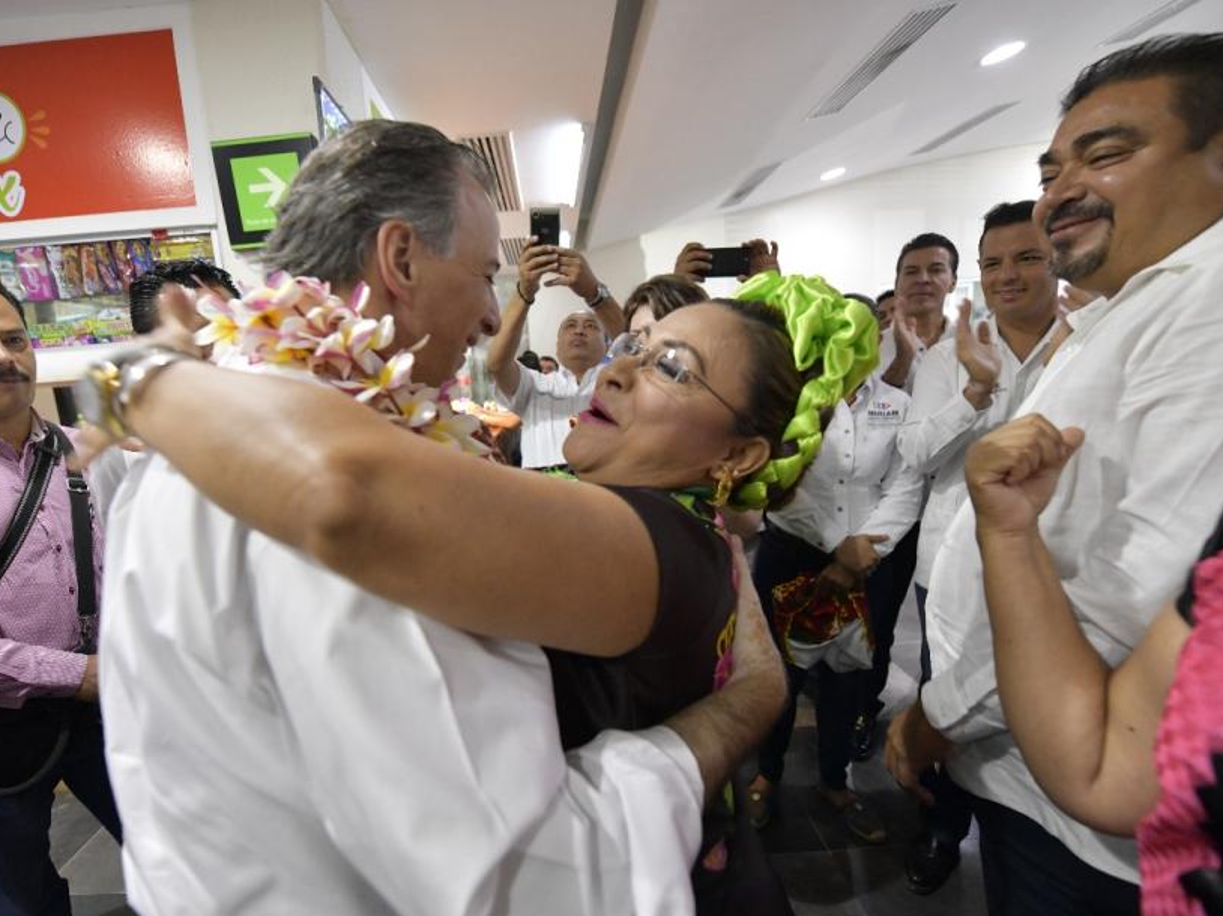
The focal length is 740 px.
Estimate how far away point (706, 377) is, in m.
0.89
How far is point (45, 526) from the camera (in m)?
1.19
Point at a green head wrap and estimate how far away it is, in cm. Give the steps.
Location: (810, 343)
Opposite edges: (765, 505), (825, 283)
Apparent span = √((825 − 765)² + (505 − 283)²) = 230 px
True span ≈ 28.9 cm
Distance = focal length × true span ÷ apparent span = 740 × 28.9 ÷ 230 = 93.0 cm
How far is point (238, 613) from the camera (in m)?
0.57
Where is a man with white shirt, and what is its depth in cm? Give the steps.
Location: (945, 434)
Opposite edges: (915, 891), (1005, 206)
Apparent span = √((1005 − 915)² + (891 − 206)²) = 691 px
True span ≈ 141.7 cm
Distance = focal length × true span ÷ apparent span = 740 × 141.7 ÷ 691 = 151.7 cm
